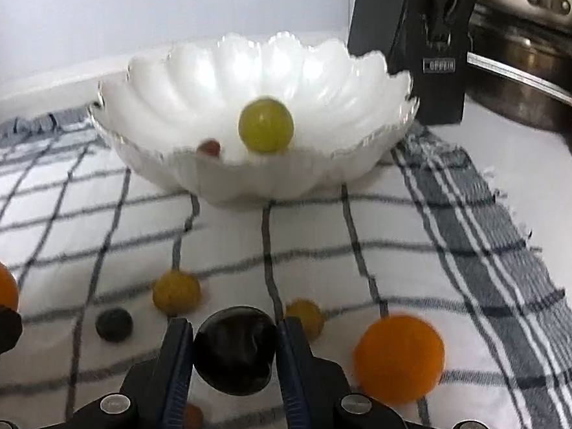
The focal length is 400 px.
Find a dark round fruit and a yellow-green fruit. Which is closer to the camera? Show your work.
Dark round fruit: at (233, 346), depth ≈ 10.8 cm
Yellow-green fruit: at (266, 121), depth ≈ 31.8 cm
Comparison: 10.8 < 31.8
Closer to the camera: dark round fruit
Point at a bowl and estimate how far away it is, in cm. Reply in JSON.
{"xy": [187, 98], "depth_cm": 41.8}
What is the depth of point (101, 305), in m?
0.234
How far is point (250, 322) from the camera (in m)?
0.114
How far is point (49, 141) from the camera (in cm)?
42.1
